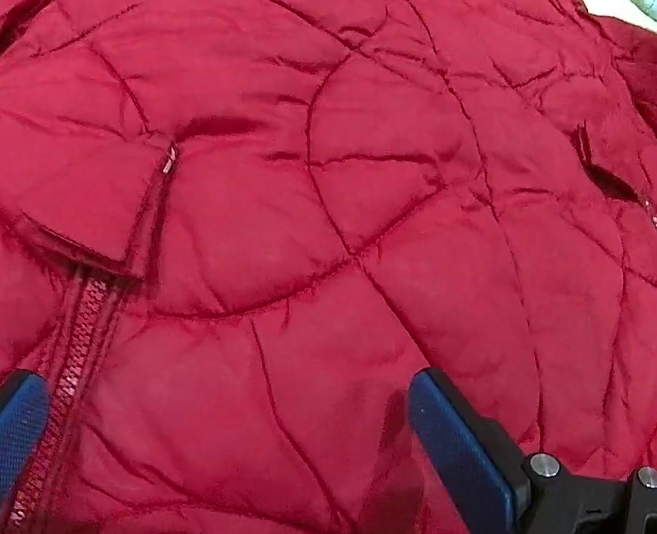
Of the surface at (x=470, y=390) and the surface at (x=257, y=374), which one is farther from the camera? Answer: surface at (x=470, y=390)
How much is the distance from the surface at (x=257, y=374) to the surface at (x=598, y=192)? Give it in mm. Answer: 216
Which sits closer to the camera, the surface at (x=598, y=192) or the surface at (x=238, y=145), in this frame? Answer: surface at (x=238, y=145)
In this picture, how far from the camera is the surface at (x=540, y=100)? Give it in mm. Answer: 240
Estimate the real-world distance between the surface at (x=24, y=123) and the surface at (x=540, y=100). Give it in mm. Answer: 275
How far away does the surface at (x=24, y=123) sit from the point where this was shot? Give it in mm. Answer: 126
